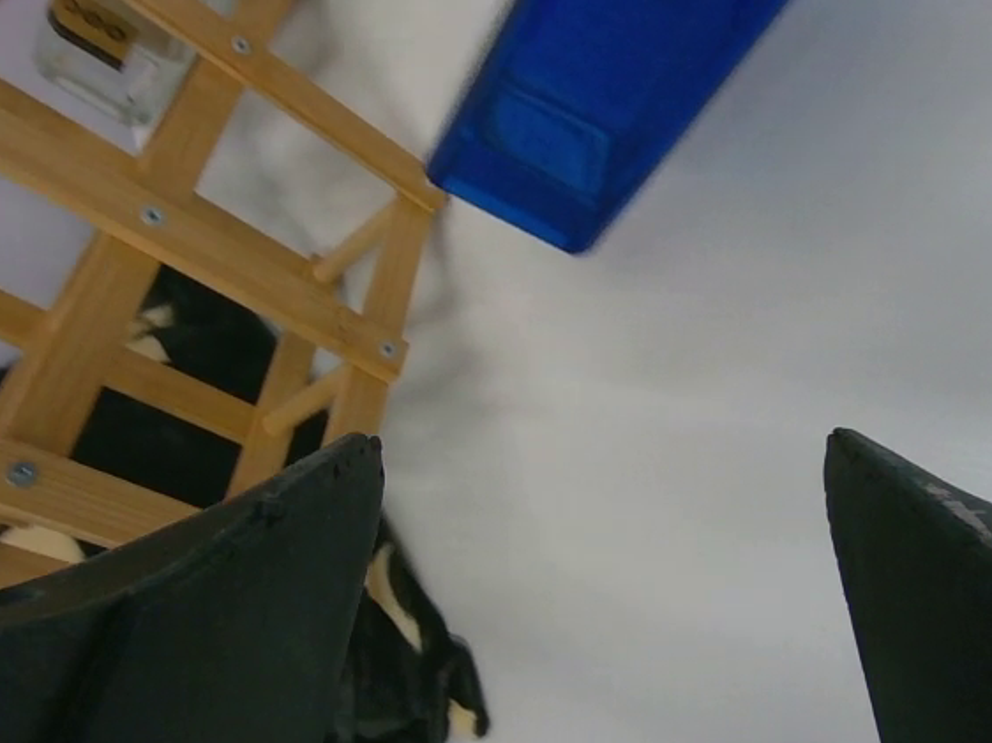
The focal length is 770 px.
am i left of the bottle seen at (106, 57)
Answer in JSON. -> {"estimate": false}
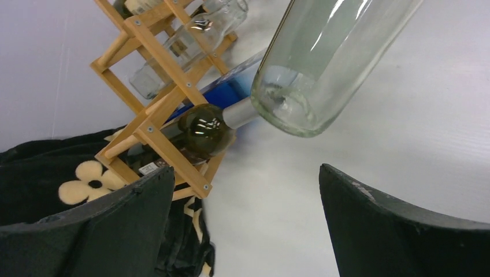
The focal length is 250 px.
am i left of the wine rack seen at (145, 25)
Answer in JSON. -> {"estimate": false}
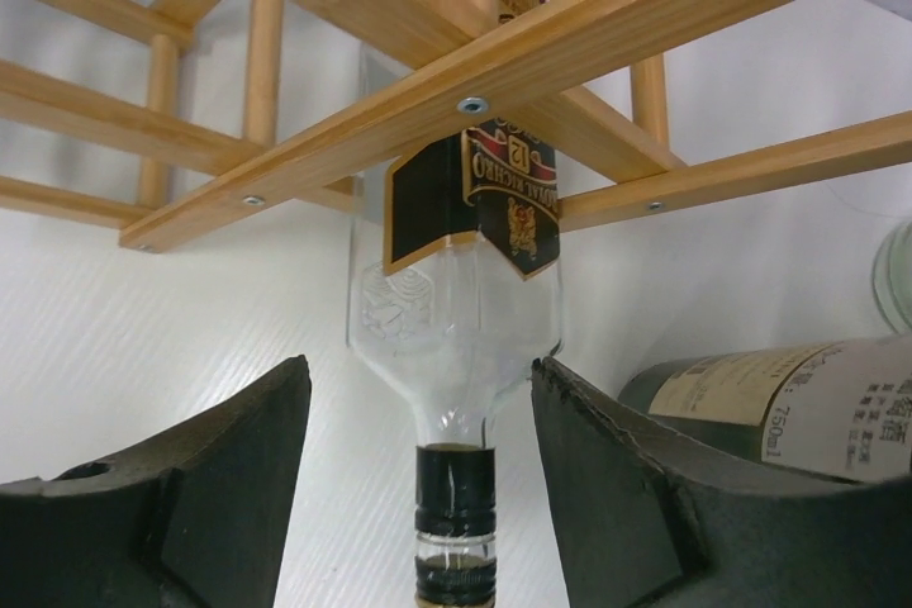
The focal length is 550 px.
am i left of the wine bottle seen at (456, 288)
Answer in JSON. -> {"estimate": true}
